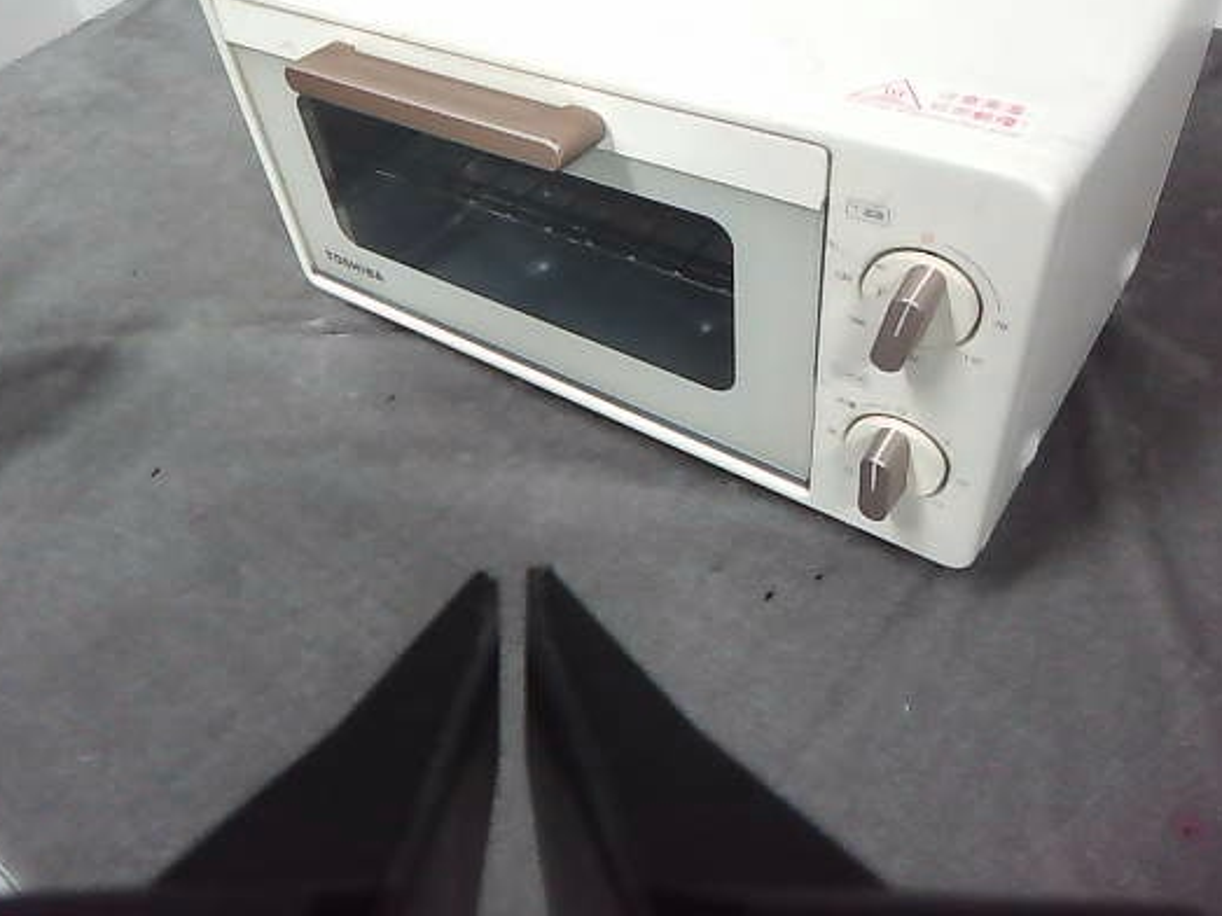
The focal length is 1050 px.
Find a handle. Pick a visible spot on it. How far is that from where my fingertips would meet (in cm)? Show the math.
Where the fingertips would meet: at (515, 604), depth ≈ 12.3 cm
Handle: at (526, 132), depth ≈ 36.5 cm
Forward = object depth - fingertip depth = 36.5 - 12.3 = 24.2 cm
Right of the fingertips ≈ 0.6 cm
Down from the fingertips ≈ -10.6 cm
Straight-line distance = sqrt(forward^2 + right^2 + down^2) = sqrt(24.2^2 + 0.6^2 + (-10.6)^2) = 26.4 cm
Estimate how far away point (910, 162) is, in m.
0.299
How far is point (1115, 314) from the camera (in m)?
0.510
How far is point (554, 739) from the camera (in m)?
0.094
